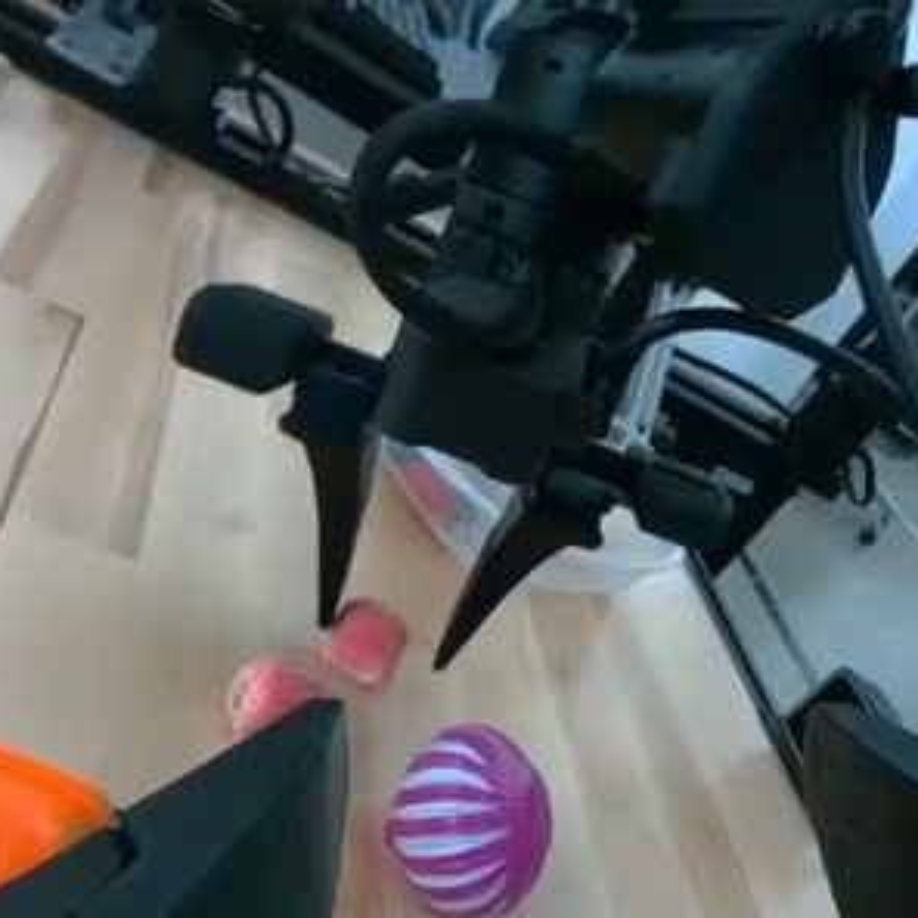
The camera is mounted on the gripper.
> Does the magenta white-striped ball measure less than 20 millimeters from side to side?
No.
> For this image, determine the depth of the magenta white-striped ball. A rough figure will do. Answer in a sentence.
The estimated depth of the magenta white-striped ball from the camera is 288 millimeters.
